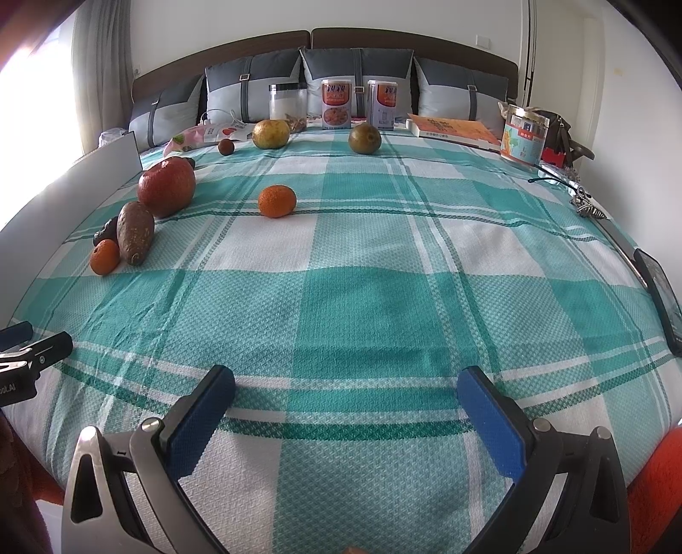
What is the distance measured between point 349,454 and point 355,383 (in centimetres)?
3.1

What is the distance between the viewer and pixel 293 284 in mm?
151

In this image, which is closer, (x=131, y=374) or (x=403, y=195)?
(x=131, y=374)

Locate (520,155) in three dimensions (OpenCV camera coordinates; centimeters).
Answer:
(33.7, -26.4, 36.9)

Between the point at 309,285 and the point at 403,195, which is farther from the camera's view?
the point at 403,195

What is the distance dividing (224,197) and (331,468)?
260mm

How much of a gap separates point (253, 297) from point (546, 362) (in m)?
0.170

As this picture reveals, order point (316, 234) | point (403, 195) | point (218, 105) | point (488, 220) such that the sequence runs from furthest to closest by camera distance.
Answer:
point (218, 105) → point (403, 195) → point (488, 220) → point (316, 234)

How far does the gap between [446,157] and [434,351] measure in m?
0.360

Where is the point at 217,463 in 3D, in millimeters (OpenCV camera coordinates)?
(-51, 68, 79)

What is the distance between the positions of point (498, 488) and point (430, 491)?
0.030 metres

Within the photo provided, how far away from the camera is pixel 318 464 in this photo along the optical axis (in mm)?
83

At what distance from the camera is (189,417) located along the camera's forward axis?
6.5 centimetres

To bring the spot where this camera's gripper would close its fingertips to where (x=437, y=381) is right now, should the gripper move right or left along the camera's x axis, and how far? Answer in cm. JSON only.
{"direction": "right", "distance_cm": 4.0}

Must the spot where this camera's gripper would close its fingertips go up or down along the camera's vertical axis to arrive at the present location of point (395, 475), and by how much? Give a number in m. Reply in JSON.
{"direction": "down", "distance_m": 0.031}

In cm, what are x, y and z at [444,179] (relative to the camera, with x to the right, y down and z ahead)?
(12.1, -13.8, 28.0)

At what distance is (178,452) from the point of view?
5.4 cm

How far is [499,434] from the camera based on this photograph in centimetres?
6.5

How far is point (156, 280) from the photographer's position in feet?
0.501

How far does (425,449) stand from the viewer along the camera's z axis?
0.086 meters

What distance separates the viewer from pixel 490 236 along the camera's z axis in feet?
0.629

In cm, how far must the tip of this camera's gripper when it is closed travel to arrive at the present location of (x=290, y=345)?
3.0

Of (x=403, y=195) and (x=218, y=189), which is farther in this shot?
(x=218, y=189)

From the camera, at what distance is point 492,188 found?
0.894ft

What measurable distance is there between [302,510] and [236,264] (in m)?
0.147

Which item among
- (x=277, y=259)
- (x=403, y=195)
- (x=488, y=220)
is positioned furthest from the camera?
(x=403, y=195)

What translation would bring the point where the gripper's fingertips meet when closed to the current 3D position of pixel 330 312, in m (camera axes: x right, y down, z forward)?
(-0.009, -0.027, 0.006)
